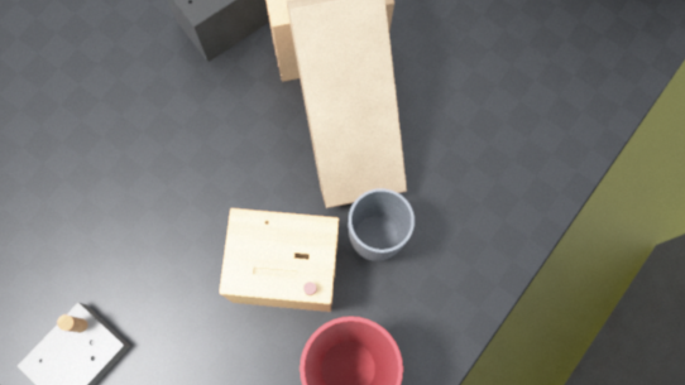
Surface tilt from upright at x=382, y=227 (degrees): 89
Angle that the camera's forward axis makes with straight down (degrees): 15
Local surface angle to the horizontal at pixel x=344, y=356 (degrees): 0
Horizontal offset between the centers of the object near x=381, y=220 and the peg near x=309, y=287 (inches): 3
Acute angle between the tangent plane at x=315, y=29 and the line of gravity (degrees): 48
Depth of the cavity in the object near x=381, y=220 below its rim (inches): 3
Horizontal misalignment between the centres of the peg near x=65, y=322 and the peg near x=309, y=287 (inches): 9
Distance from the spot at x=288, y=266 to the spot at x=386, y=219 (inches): 5
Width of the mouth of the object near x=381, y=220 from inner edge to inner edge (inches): 2
